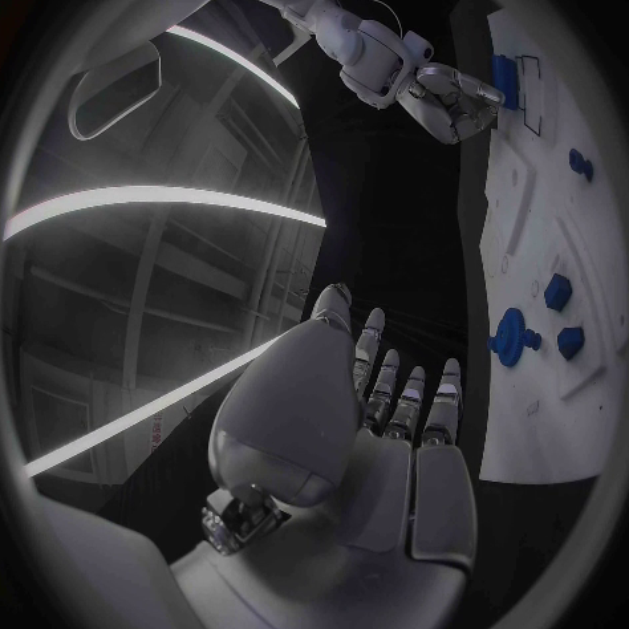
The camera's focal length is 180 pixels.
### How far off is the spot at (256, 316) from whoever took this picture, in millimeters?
2228

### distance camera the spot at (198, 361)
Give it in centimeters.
213.8

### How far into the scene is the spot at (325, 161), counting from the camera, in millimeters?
1300

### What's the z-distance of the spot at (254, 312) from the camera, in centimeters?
216.7

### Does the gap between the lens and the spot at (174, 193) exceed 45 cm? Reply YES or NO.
YES.

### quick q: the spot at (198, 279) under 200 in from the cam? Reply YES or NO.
YES.

